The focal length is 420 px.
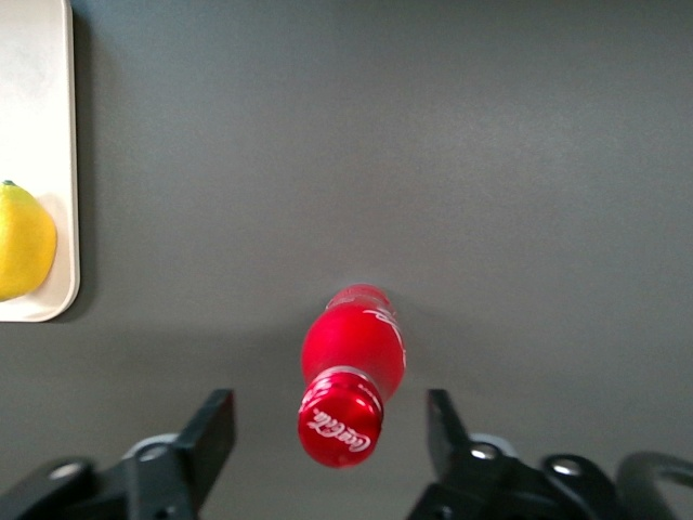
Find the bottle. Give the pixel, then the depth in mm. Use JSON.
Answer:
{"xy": [352, 369], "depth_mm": 141}

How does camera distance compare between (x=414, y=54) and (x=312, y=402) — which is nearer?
(x=312, y=402)

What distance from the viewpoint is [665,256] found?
298mm

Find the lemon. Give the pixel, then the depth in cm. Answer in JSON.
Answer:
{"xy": [22, 241], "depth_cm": 28.3}

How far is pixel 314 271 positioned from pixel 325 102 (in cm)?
12.4

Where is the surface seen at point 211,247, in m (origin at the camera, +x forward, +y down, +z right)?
(0.311, -0.010, -0.104)

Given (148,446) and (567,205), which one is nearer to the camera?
(148,446)

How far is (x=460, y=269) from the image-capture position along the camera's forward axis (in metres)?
0.304

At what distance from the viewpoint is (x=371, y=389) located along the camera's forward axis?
136 mm

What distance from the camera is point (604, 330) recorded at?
0.991 ft

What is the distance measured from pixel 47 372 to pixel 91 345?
4.2 centimetres

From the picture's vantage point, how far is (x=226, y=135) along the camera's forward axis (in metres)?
0.307

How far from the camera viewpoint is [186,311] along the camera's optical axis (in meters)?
0.313

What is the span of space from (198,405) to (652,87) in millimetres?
404

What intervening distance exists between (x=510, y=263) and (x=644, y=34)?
0.186m

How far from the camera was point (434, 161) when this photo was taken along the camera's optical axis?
30.2 centimetres

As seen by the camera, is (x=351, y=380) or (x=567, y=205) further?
(x=567, y=205)

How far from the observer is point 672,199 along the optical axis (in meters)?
0.295

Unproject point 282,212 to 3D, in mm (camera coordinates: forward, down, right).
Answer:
(308, -35, -51)
